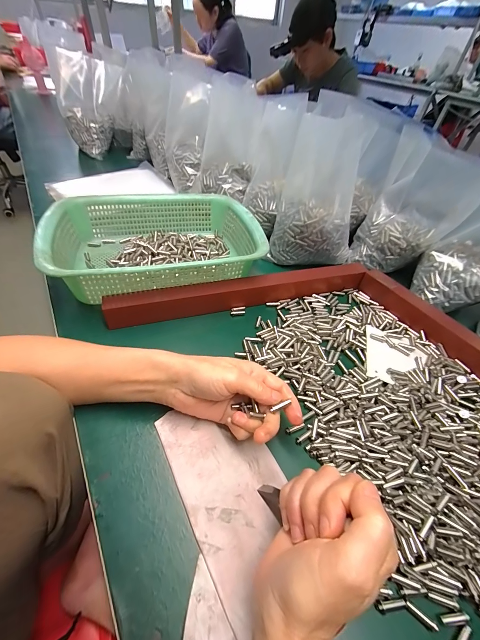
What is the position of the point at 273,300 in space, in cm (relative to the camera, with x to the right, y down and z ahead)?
(5.2, -3.1, 41.4)

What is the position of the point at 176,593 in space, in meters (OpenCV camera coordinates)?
(-0.045, 0.194, 0.189)

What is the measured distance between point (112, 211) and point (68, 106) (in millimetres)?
407

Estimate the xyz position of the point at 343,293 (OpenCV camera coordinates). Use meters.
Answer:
(0.171, -0.044, 0.444)

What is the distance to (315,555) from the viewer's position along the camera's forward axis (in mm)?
140

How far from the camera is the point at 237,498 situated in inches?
9.09

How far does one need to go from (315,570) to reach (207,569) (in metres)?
0.106

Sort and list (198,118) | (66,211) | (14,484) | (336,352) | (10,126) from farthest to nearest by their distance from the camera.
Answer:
(10,126) > (198,118) > (66,211) > (336,352) > (14,484)

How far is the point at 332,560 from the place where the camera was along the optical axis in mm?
134

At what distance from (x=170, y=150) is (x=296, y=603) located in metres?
0.748

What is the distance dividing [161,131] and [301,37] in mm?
911

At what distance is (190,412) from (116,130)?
0.896m

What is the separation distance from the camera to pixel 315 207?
1.447 feet

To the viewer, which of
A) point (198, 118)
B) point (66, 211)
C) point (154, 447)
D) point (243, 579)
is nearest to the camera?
point (243, 579)

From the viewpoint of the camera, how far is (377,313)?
41.2 cm

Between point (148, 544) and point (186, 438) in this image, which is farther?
point (186, 438)

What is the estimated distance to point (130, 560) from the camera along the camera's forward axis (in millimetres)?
199

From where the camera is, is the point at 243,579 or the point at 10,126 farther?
the point at 10,126

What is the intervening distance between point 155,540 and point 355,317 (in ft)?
1.162

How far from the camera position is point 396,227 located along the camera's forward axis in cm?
44.0

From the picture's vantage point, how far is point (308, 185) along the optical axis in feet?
1.571

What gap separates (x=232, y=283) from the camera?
38.0 cm

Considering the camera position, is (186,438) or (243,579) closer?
(243,579)
